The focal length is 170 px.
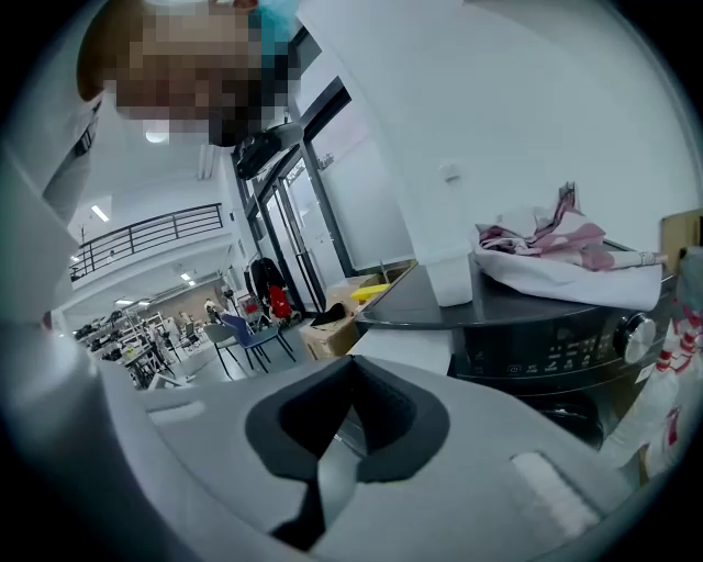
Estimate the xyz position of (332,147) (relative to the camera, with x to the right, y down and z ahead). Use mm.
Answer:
(-185, -1399, 1535)

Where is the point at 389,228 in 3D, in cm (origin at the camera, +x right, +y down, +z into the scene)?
(36.5, -43.9, 146.8)

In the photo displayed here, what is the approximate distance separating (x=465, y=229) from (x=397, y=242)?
0.681 meters

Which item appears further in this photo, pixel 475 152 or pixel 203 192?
pixel 203 192

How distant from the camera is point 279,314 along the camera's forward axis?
2.686 meters

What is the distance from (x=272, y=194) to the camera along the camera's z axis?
8.147 feet

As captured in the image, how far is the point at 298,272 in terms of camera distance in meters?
2.785

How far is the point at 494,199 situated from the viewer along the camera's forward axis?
668 mm

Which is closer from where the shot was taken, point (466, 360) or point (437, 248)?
point (466, 360)

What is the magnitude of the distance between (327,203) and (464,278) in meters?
1.835

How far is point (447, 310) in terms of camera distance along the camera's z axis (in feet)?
0.811

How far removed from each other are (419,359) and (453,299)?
4.27 inches

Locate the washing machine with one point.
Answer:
[549,336]

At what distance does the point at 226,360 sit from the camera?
2.313 metres

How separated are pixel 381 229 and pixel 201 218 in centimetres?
485.1

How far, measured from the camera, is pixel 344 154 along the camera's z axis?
1.475m

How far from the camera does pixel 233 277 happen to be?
4081 mm

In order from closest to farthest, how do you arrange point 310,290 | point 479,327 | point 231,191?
point 479,327 < point 310,290 < point 231,191
